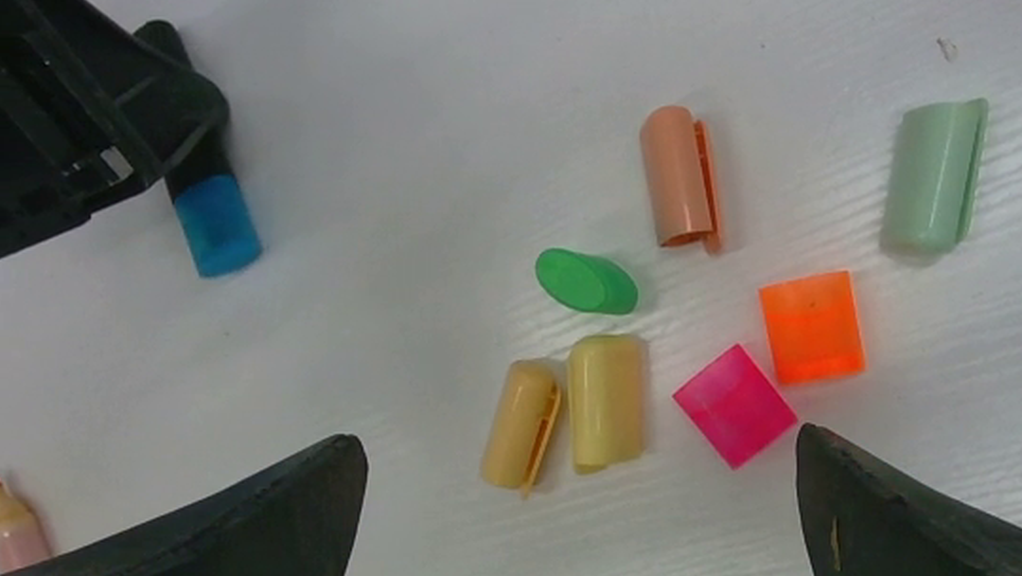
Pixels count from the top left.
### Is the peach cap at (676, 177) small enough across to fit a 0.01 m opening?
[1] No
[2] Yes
1

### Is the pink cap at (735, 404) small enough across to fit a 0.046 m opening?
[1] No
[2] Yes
2

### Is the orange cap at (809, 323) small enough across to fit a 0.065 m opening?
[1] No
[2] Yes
2

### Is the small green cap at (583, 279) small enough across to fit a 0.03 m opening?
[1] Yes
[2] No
1

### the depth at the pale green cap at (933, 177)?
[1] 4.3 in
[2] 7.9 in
2

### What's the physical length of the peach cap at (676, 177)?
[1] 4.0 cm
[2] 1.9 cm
1

